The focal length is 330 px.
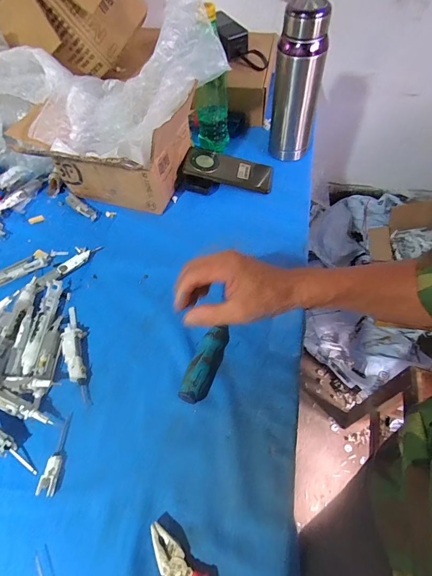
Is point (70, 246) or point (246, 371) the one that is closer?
point (246, 371)

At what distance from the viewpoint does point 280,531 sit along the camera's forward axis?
1.124 ft

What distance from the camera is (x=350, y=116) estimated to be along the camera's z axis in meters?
0.894

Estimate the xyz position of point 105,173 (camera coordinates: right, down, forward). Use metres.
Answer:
(-0.183, -0.190, 0.540)

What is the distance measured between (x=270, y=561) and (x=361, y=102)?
0.980 m

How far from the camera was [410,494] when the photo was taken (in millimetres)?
387

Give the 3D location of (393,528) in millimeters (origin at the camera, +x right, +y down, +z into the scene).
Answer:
(207, 280, 380)

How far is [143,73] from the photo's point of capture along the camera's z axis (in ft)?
1.691

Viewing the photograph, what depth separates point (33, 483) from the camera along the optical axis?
1.230ft

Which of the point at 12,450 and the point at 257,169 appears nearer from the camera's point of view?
the point at 12,450

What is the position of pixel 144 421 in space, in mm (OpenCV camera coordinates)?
(-86, 162, 395)

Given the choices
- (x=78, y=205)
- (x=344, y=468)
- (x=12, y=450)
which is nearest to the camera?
(x=12, y=450)

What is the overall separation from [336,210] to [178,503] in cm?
97.8

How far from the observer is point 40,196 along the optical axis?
0.627 metres

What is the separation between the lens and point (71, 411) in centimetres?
41.6

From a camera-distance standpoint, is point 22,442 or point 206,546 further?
point 22,442

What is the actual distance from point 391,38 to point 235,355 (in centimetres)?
79.4

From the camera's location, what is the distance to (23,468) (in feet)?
1.263

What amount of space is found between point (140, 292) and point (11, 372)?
0.202 m

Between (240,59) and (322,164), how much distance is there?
1.434ft

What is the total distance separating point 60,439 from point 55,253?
11.89 inches

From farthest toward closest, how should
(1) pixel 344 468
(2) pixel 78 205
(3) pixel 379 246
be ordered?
(3) pixel 379 246 → (1) pixel 344 468 → (2) pixel 78 205

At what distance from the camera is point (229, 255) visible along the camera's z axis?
36.0 centimetres
